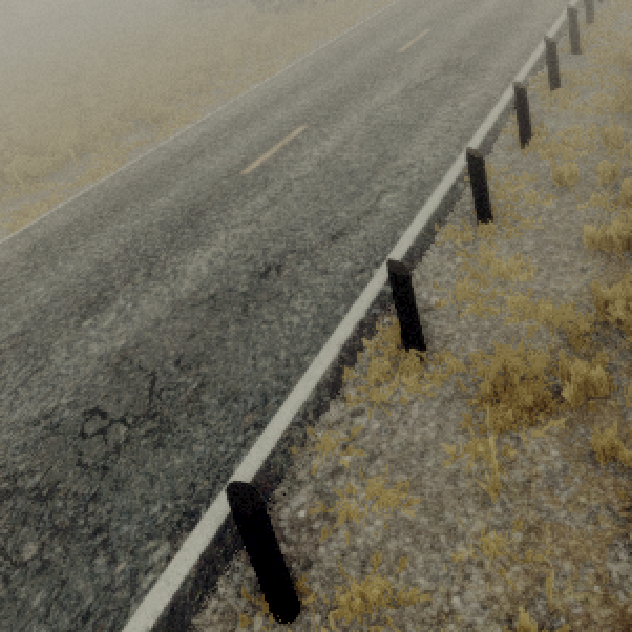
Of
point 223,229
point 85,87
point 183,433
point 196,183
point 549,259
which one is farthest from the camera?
point 85,87

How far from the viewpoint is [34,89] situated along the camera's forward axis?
79.0ft

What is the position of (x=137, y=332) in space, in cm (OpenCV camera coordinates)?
(-197, 12, 766)

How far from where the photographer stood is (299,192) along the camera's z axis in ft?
32.7

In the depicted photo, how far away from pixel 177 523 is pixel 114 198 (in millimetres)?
7769

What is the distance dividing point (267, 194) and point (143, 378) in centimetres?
417

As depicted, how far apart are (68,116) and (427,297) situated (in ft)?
47.0

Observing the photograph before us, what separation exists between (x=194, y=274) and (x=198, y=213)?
1941mm

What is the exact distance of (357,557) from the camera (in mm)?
5003

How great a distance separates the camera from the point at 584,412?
552 cm

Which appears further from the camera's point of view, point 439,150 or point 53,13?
point 53,13

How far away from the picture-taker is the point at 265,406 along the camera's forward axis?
247 inches

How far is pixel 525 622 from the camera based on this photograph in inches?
165

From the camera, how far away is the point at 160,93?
18407mm

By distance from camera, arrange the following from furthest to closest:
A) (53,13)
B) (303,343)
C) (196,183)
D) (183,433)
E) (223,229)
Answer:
(53,13)
(196,183)
(223,229)
(303,343)
(183,433)

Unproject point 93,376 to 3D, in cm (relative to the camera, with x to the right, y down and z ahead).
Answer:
(-226, 55, 715)

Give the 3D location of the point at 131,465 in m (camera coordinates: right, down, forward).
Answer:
(-1.53, 1.17, 6.00)

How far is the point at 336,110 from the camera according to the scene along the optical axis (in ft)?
42.8

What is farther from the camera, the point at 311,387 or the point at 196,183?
the point at 196,183

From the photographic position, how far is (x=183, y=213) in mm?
10289

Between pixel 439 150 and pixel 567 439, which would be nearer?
pixel 567 439
